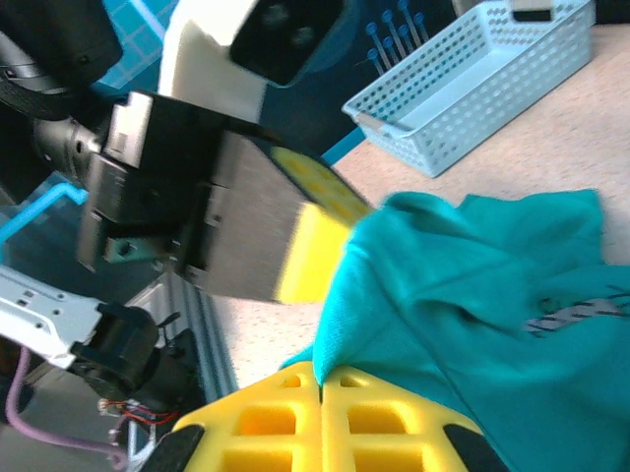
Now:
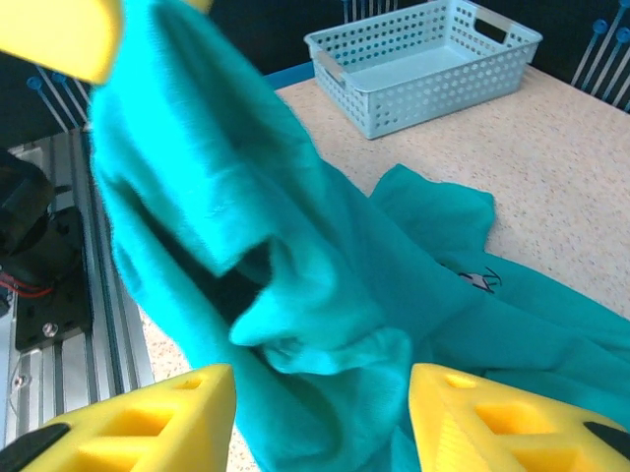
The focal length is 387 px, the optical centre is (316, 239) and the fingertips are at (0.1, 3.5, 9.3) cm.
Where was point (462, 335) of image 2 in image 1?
[604, 380]
